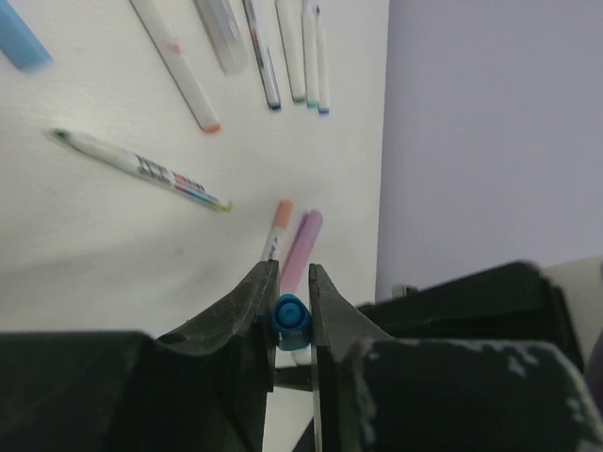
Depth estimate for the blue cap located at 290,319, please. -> About 4.3 in.
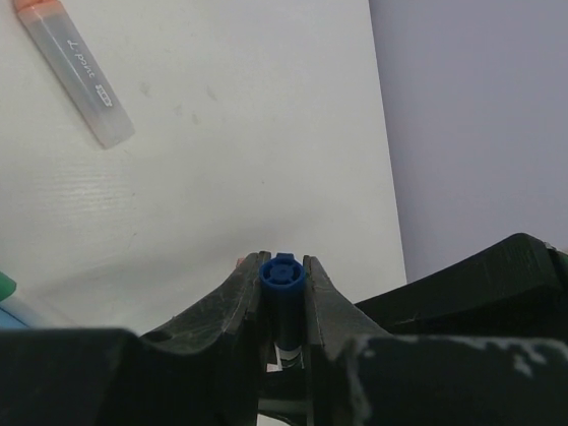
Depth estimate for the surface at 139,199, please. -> About 10.3 in.
